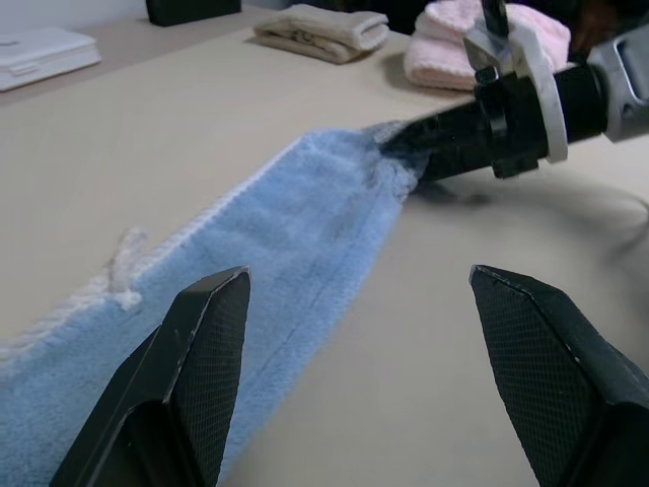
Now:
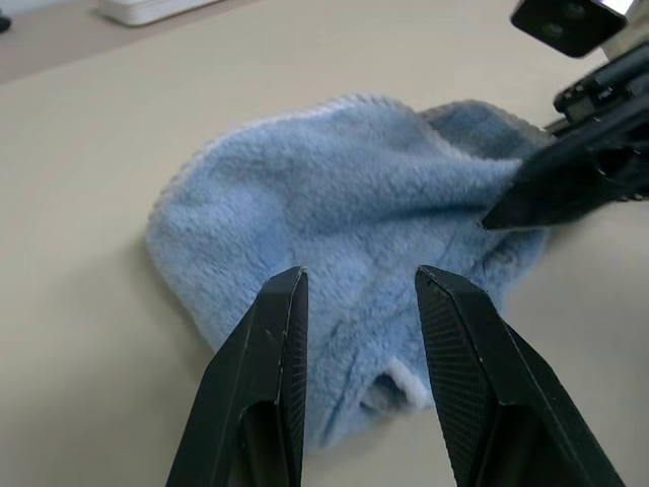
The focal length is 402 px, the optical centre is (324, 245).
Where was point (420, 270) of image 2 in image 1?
on the gripper
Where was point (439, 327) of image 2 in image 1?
on the gripper
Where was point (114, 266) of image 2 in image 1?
out of view
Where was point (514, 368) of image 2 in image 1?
on the gripper
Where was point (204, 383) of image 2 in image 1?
on the gripper
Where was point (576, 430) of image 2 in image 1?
on the gripper
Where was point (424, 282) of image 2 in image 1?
on the gripper
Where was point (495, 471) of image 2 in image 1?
on the gripper
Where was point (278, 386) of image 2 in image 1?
on the gripper
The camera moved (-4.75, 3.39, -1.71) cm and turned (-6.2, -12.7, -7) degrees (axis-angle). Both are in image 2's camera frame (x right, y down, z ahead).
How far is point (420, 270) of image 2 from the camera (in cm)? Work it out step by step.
Match in image 1: it moves with the camera, so can't triangulate
Depth by eye ~ 10.0 cm
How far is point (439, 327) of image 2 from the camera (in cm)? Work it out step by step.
Match in image 1: it moves with the camera, so can't triangulate
Depth by eye ~ 8.4 cm
